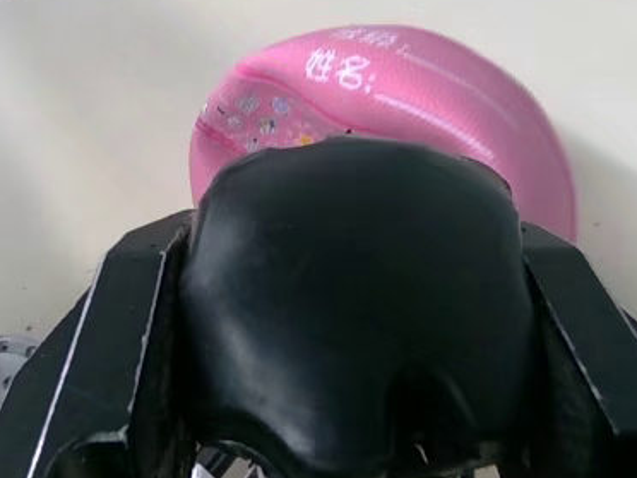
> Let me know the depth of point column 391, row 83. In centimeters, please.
approx. 25.8 cm
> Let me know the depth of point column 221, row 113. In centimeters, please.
approx. 31.4 cm
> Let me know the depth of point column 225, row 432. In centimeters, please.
approx. 6.5 cm
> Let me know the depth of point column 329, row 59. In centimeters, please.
approx. 27.3 cm
